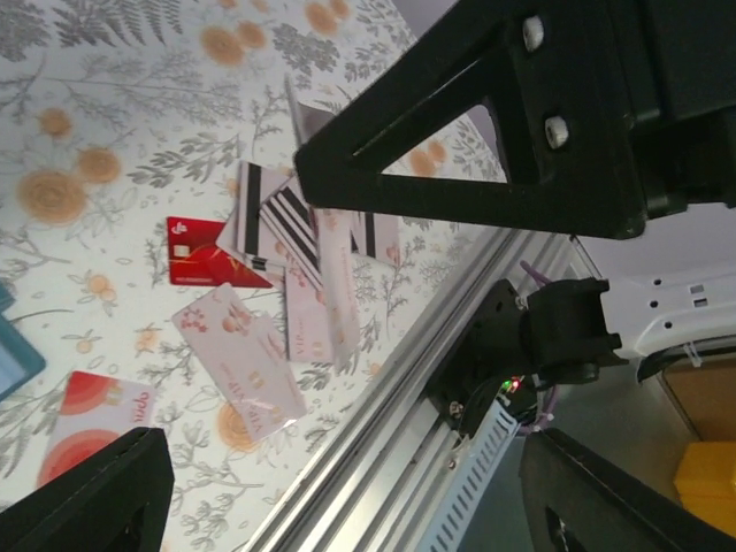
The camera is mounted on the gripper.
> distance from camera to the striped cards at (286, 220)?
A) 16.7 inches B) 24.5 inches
A)
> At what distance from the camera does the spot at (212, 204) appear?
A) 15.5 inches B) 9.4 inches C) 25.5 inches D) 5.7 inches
A)
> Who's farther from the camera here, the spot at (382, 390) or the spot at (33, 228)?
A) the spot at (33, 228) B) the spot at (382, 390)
B)
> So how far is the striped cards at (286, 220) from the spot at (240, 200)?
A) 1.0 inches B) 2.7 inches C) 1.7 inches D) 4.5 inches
C)
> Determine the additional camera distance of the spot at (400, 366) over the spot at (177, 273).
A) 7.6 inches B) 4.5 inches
B)
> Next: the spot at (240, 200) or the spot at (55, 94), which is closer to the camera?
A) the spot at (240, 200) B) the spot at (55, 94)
B)
